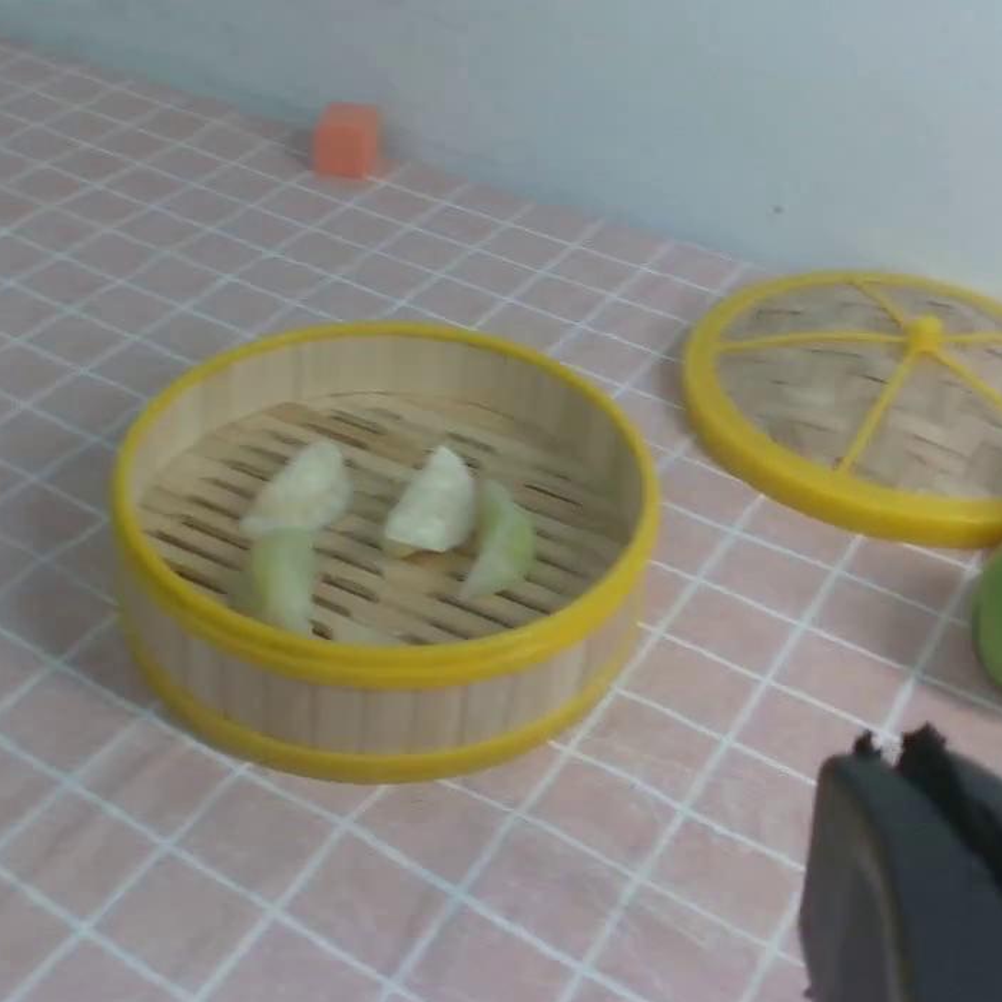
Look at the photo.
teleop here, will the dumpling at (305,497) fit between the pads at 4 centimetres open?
yes
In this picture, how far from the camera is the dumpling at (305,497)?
20.6 inches
